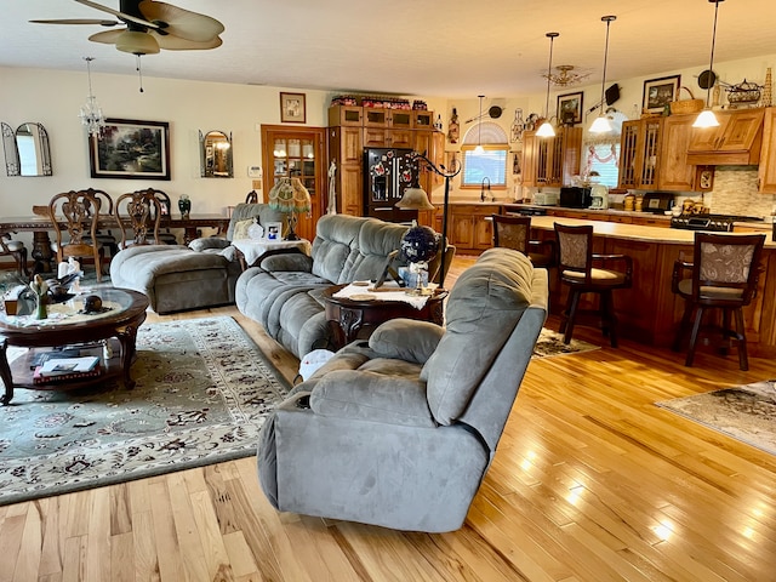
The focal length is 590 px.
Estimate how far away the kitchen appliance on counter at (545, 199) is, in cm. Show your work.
Opposite edges: (533, 198), (558, 198)
Real size ≈ 38.1 cm
Size in pixels = 558 - 533 = 25 px
Depth = focal length × real size / size in pixels = 590 × 38.1 / 25 = 899.2 cm
